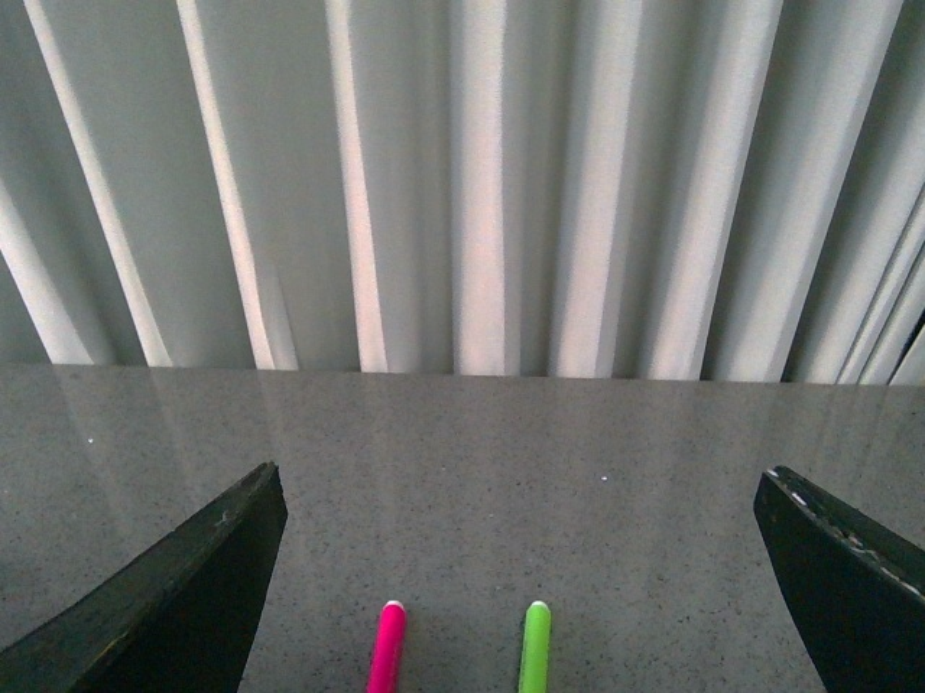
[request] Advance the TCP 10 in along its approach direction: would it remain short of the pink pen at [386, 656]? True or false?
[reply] False.
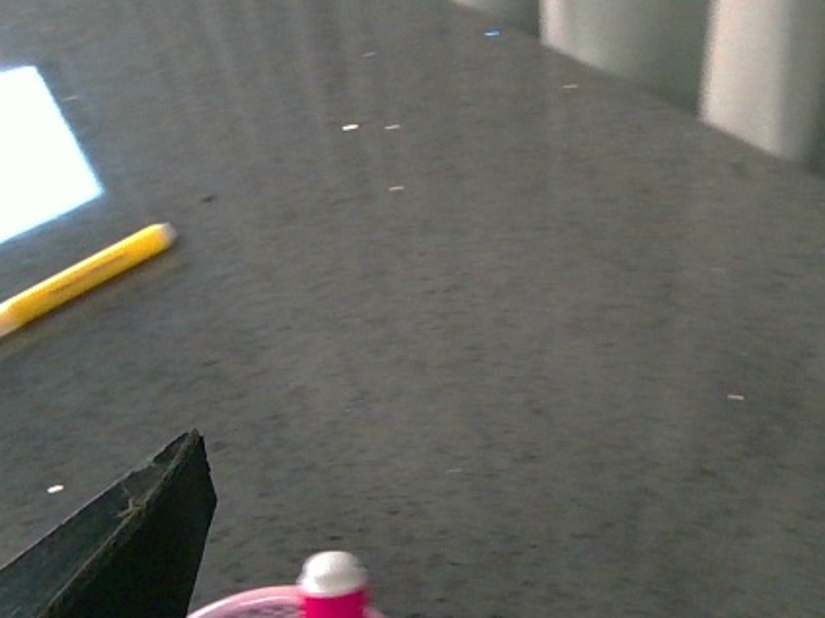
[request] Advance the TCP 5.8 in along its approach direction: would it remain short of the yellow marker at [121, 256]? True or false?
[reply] True.
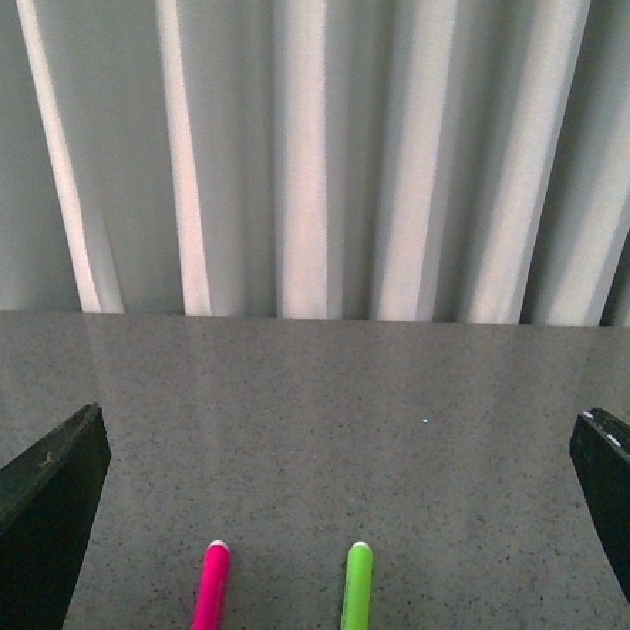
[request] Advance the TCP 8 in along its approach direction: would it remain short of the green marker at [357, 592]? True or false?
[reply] False.
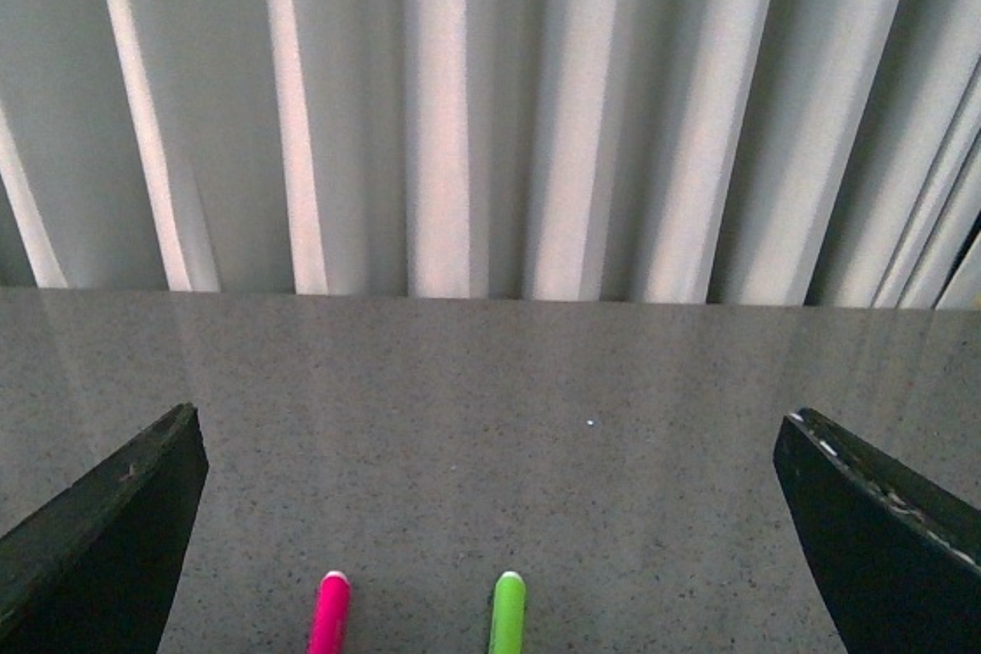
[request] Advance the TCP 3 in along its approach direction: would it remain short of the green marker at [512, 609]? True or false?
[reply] True.
